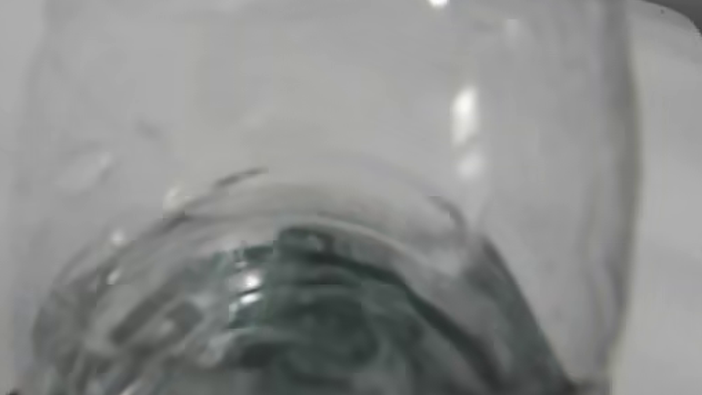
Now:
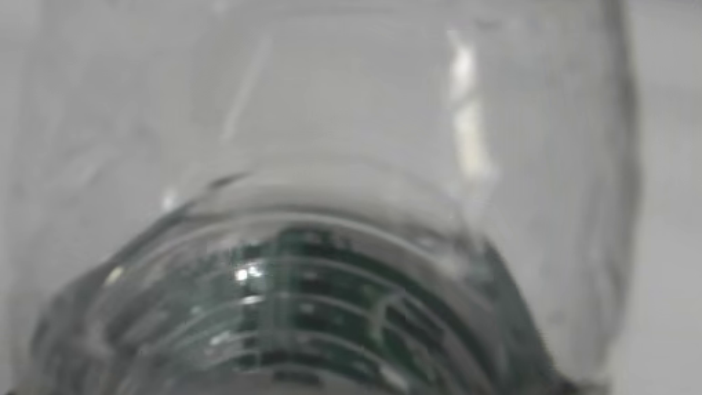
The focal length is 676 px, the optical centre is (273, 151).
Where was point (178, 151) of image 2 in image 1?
[183, 139]
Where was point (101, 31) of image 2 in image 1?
[119, 10]
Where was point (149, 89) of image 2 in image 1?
[161, 74]
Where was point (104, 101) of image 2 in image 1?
[115, 81]
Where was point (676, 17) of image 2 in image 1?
[680, 66]
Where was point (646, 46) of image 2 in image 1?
[647, 91]
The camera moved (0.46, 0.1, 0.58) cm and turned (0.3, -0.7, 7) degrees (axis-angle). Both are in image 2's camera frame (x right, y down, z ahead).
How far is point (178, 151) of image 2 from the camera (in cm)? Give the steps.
Same point in image 1: (183, 139)
Lens distortion: small
Corrected for the turn = (183, 139) rotated by (-0.3, 0.7, -7) degrees = (191, 153)
Parallax in x = 191 - 178 = 13 px
Pixels from centre = 191 - 273 = -82 px
Depth = (focal length * move right - pixels from centre * move ahead) / parallax = (676 * 0.46 - (-82) * 0.58) / 13 = (310.96 - (-47.56)) / 13 = 358.52 / 13 = 27.6 cm
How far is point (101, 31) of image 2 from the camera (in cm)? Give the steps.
Same point in image 1: (119, 10)
Lens distortion: small
Corrected for the turn = (119, 10) rotated by (-0.3, 0.7, -7) degrees = (112, 33)
Parallax in x = 112 - 101 = 11 px
Pixels from centre = 112 - 273 = -161 px
Depth = (focal length * move right - pixels from centre * move ahead) / parallax = (676 * 0.46 - (-161) * 0.58) / 11 = (310.96 - (-93.38)) / 11 = 404.34 / 11 = 36.8 cm
